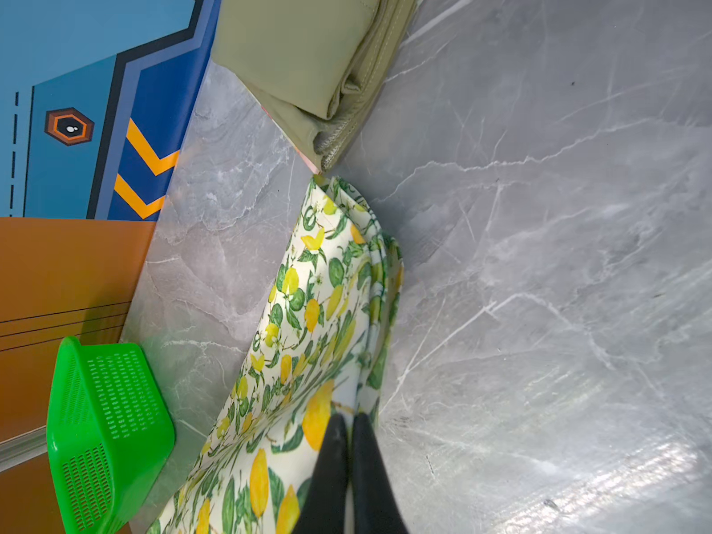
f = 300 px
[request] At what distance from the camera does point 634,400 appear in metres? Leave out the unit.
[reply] 0.170
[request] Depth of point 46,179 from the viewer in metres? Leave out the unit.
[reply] 0.372
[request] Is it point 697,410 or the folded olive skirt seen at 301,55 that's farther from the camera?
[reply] folded olive skirt seen at 301,55
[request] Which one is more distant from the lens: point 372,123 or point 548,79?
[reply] point 372,123
